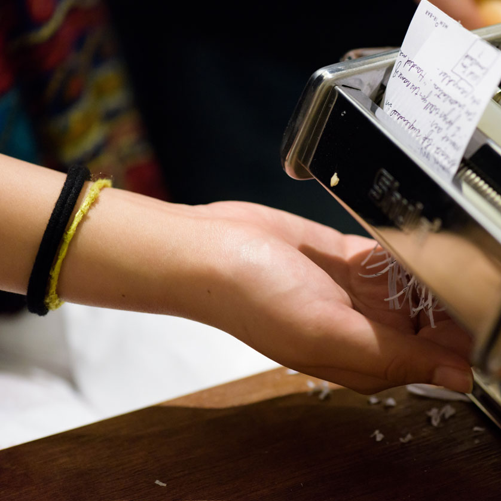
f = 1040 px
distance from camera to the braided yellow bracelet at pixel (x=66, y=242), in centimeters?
39.4 cm
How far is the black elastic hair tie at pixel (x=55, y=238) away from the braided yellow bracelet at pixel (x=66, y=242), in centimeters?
0.5 cm
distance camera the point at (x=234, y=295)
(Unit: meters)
0.385 m
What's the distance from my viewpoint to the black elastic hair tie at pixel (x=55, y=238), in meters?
0.390 m
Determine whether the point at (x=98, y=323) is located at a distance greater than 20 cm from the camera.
yep
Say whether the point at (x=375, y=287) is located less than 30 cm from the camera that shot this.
nope
